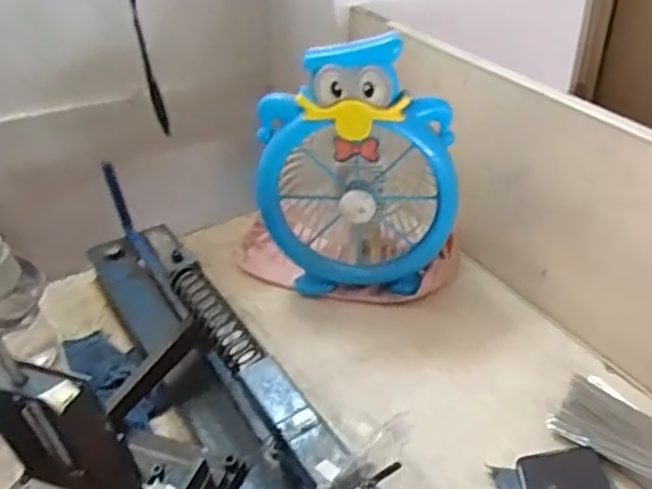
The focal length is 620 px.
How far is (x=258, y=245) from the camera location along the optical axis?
895 millimetres

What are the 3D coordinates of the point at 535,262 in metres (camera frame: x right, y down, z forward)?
(0.254, 0.021, 0.707)

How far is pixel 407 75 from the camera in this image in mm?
731

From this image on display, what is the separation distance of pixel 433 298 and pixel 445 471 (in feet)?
0.83

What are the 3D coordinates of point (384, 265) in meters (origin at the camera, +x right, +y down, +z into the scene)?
(0.080, 0.028, 0.794)

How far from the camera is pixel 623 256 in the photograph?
599 mm

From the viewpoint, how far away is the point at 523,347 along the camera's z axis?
686mm

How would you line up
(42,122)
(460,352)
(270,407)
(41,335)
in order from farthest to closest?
(42,122)
(41,335)
(460,352)
(270,407)

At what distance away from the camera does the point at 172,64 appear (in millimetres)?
1263

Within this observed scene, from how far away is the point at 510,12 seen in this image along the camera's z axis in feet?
3.44

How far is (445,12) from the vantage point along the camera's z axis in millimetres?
1003

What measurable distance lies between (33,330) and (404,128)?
0.47 metres

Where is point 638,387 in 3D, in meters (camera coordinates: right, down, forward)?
(0.350, 0.159, 0.631)

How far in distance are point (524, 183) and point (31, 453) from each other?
52.8 cm

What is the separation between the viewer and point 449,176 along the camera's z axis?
0.70m

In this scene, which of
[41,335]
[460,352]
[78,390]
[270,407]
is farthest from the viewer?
[41,335]

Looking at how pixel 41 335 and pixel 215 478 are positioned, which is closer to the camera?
pixel 215 478

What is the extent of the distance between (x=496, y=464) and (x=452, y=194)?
0.31 meters

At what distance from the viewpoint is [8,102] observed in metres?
1.00

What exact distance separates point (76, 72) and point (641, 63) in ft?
4.12

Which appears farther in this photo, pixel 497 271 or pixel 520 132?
pixel 497 271

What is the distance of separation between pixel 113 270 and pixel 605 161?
1.992ft

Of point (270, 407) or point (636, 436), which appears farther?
point (636, 436)
